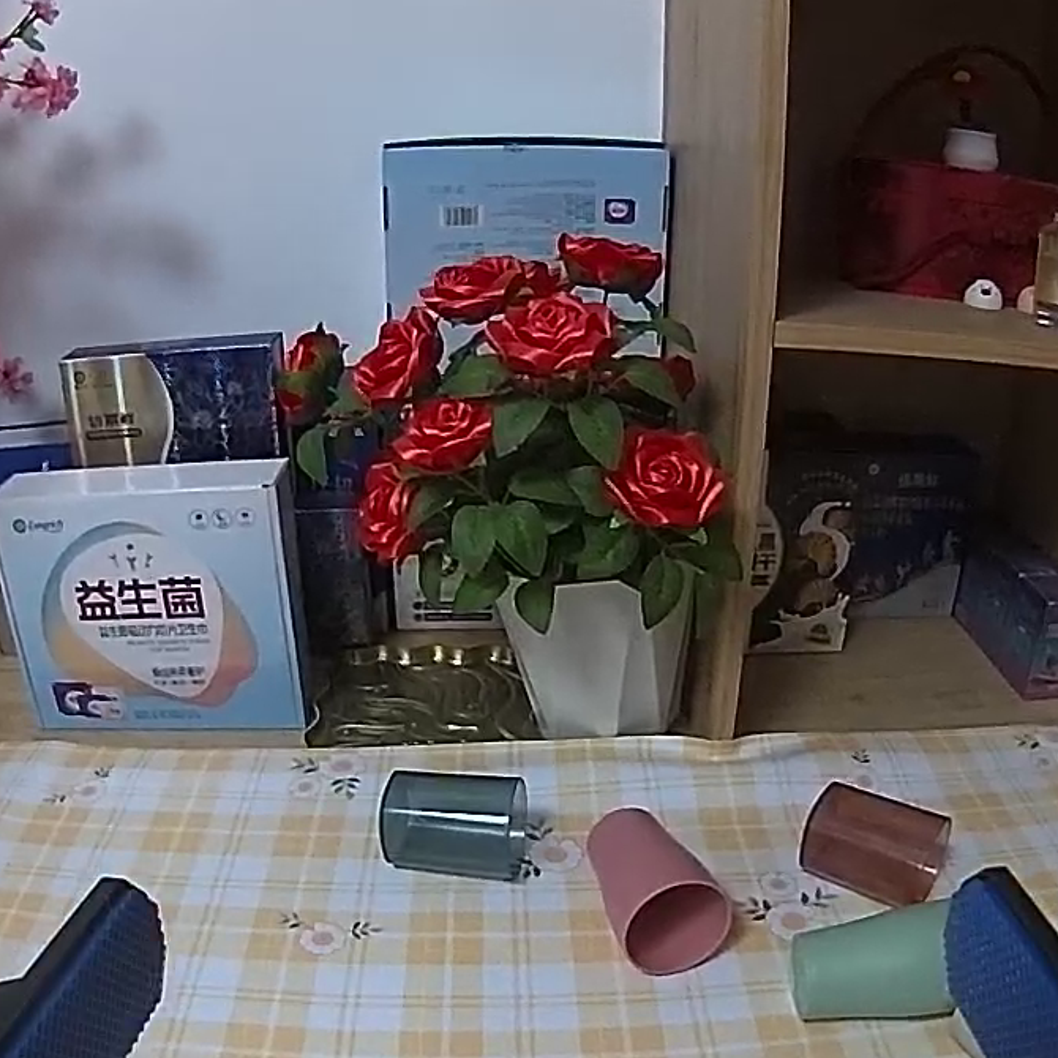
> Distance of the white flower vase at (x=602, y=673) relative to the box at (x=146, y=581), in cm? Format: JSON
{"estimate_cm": 37.9}
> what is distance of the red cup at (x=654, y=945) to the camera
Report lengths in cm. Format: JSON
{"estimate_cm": 56.5}
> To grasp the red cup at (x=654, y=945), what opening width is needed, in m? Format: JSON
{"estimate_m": 0.061}
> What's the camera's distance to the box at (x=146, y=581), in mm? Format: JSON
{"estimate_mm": 755}
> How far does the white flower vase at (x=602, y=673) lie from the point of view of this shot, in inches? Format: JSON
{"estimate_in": 28.8}
